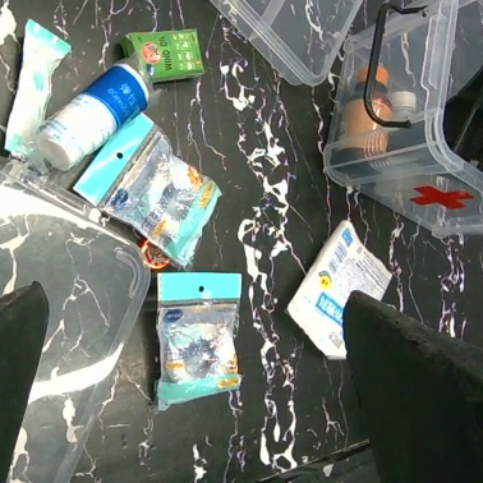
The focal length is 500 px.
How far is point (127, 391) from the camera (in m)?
0.351
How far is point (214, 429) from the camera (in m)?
0.387
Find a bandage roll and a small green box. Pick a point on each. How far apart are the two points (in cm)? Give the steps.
Bandage roll: pixel (90, 116), depth ≈ 31.1 cm
Small green box: pixel (165, 54), depth ≈ 36.0 cm
Offset across the image ≈ 7.2 cm
Depth offset = 36.0 − 31.1 = 4.9 cm
Distance = √(offset across the image² + depth offset²) = √(7.2² + 4.9²) = 8.7 cm
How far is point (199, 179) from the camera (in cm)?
37.9
